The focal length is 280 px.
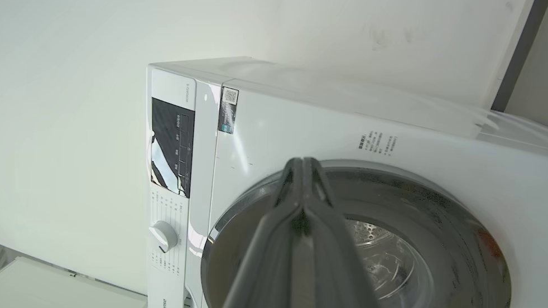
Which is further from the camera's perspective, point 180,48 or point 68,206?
point 68,206

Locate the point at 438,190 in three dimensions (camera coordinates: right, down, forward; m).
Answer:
(0.213, 0.048, 0.342)

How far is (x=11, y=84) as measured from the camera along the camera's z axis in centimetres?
124.9

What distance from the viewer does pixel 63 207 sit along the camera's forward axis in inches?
55.99

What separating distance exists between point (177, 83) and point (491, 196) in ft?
1.572

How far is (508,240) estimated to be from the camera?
380 mm

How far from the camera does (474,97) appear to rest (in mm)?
842

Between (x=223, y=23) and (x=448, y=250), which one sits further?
(x=223, y=23)

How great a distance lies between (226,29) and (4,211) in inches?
62.54

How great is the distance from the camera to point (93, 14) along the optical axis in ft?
3.462

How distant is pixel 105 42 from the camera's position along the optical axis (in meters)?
1.080

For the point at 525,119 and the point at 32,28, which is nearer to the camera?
the point at 525,119

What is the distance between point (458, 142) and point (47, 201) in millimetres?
1762

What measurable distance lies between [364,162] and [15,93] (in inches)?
61.21

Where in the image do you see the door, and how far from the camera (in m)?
(446, 276), 0.401 m

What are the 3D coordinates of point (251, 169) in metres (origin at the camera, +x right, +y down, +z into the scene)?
(-0.035, 0.024, 0.430)

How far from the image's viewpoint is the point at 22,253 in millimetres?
1646

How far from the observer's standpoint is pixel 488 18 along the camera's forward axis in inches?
29.70
